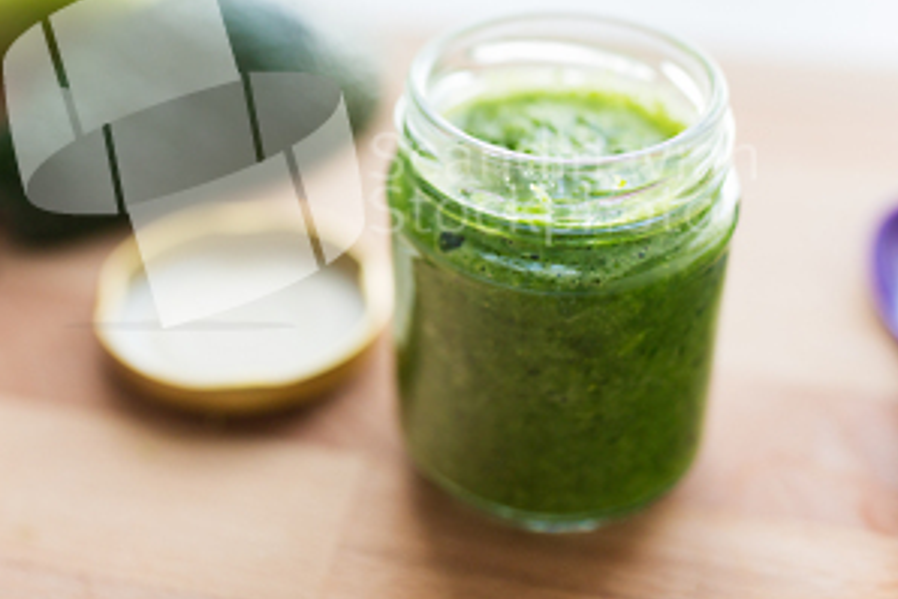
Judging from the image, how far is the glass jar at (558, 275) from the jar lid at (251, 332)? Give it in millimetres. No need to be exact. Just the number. 91
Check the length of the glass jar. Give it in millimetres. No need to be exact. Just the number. 96
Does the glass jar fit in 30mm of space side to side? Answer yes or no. no
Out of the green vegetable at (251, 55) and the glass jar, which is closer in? glass jar
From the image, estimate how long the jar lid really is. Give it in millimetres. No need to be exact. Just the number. 64
